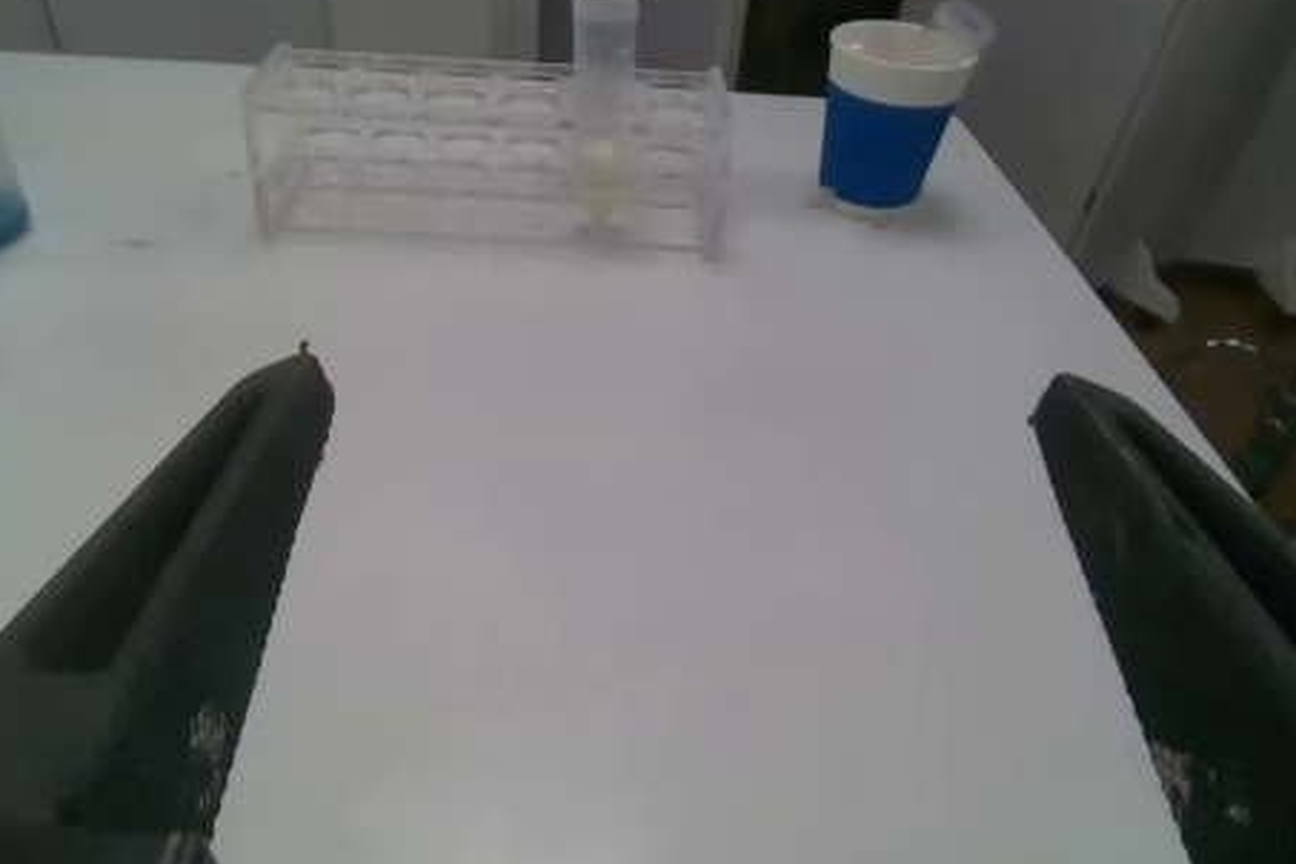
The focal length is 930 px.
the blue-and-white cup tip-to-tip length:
101 mm
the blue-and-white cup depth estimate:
473 mm
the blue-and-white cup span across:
64 mm
